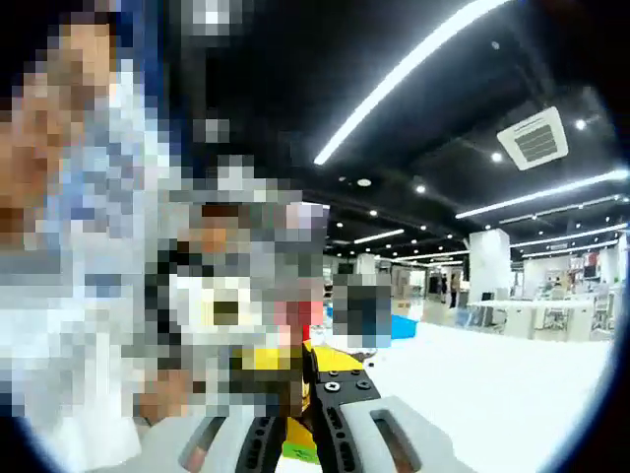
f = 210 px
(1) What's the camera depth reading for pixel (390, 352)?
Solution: I'd say 69.0 centimetres.
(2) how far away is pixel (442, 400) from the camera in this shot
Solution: 29.8 centimetres, roughly.
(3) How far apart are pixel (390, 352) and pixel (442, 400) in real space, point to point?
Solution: Approximately 39.6 centimetres.
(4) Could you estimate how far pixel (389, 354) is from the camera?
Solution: Somewhere near 66.8 centimetres.
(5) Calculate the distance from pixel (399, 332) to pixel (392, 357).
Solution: Estimated: 30.6 centimetres.
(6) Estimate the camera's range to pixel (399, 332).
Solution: Approximately 90.3 centimetres.
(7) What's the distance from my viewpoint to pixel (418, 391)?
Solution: Approximately 36.7 centimetres.
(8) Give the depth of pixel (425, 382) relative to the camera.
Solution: I'd say 40.5 centimetres.
